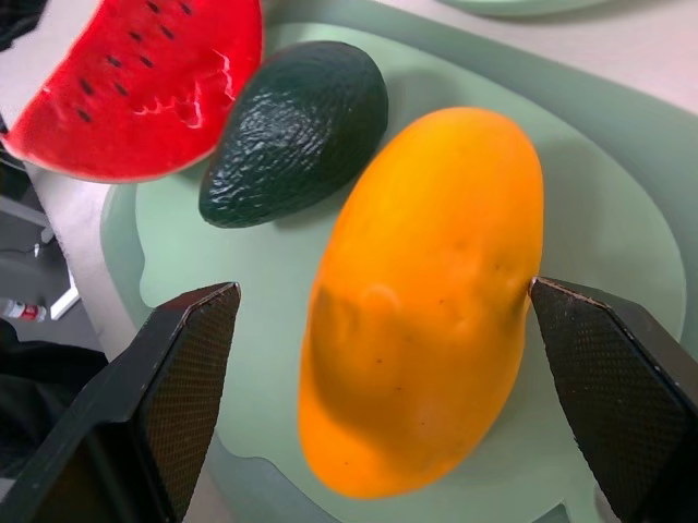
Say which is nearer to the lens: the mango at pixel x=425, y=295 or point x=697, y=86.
The mango at pixel x=425, y=295 is closer to the camera.
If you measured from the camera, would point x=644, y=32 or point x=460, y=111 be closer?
It's point x=460, y=111.
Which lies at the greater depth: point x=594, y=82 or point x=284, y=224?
Point x=284, y=224, it's more distant.
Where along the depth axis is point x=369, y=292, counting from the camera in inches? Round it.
About 4 inches.
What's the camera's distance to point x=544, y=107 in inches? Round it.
Depth: 6 inches.
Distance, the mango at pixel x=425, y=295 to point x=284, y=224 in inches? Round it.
Straight line: 5 inches.
